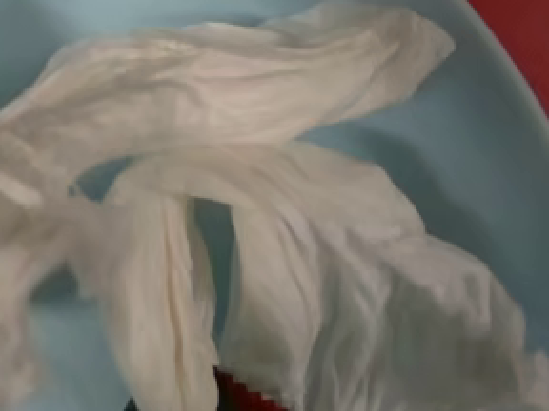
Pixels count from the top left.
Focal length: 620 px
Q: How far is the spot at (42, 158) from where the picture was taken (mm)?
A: 86 millimeters
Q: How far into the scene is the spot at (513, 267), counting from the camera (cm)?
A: 9.4 centimeters
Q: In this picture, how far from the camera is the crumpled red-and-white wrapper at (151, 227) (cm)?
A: 8.8 centimeters
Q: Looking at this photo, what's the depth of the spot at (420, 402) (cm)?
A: 9.6 centimeters
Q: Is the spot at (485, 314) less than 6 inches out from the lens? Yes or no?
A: yes
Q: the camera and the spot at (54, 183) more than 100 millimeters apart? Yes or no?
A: no
